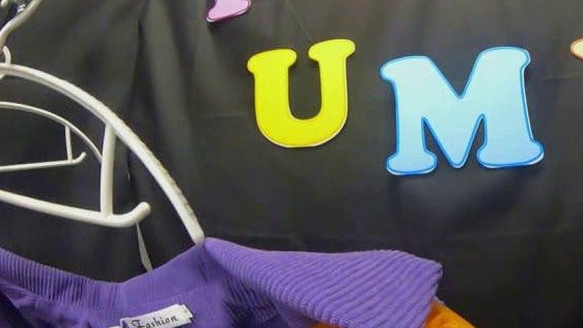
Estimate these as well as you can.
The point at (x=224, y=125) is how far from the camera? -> about 104.0 centimeters
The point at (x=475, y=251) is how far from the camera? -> about 67.2 centimeters
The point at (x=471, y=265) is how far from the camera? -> about 67.5 centimeters
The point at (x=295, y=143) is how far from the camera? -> about 93.5 centimeters
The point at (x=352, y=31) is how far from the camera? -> about 87.7 centimeters
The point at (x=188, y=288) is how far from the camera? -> about 17.6 centimeters
